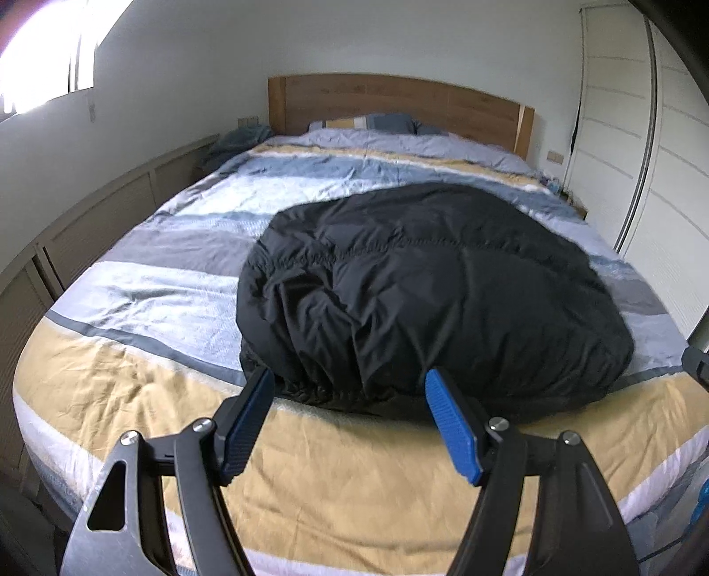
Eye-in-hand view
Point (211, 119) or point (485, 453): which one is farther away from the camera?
point (211, 119)

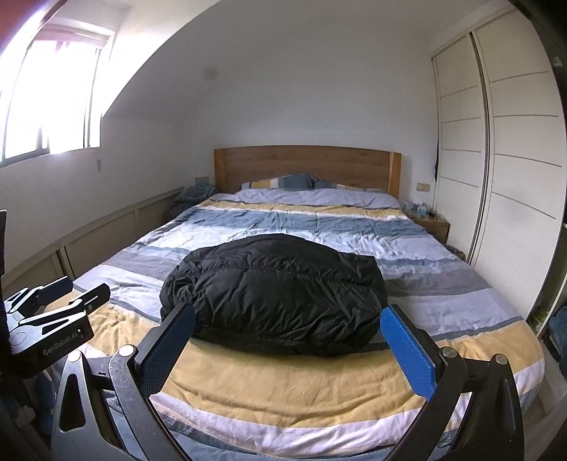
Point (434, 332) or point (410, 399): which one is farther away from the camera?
point (434, 332)

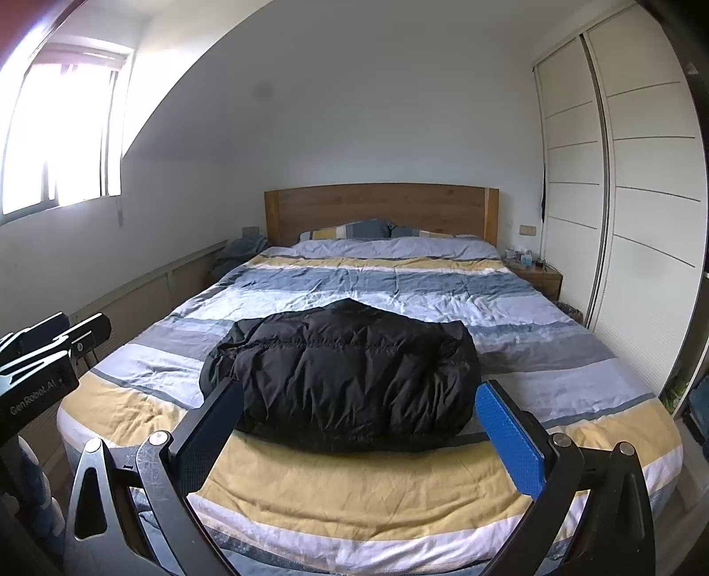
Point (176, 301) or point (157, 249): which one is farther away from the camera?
point (176, 301)

